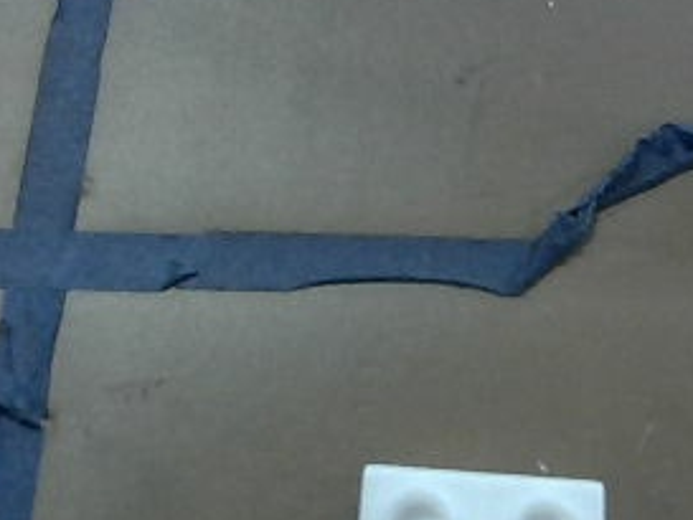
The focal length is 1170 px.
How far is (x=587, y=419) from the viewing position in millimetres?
176

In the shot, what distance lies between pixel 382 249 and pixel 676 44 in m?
0.06

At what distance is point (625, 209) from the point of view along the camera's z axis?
0.619ft

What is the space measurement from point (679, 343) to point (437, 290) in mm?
38

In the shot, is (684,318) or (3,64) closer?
(684,318)

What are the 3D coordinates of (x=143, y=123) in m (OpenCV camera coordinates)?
(-0.034, -0.023, 0.199)

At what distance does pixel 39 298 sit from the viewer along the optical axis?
0.618 feet

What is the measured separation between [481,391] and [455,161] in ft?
0.13

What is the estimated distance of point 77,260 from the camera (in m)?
0.19

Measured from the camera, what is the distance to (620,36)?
0.20m

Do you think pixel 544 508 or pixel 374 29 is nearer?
pixel 544 508

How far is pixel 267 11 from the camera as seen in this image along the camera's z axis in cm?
20.6

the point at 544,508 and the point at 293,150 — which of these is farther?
the point at 293,150

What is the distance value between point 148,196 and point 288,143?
2.4 cm

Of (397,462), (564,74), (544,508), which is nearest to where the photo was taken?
(544,508)

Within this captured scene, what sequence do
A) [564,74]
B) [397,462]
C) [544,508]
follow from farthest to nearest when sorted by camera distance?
[564,74] → [397,462] → [544,508]

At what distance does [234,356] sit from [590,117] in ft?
0.23

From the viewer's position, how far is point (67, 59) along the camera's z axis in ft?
0.67

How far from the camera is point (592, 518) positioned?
0.15 m

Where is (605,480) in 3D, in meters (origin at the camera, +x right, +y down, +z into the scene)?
(0.038, 0.033, 0.173)

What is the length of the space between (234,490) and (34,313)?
4.3 centimetres

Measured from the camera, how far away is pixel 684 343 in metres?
0.18

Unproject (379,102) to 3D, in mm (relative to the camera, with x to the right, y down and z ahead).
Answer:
(6, -27, 198)
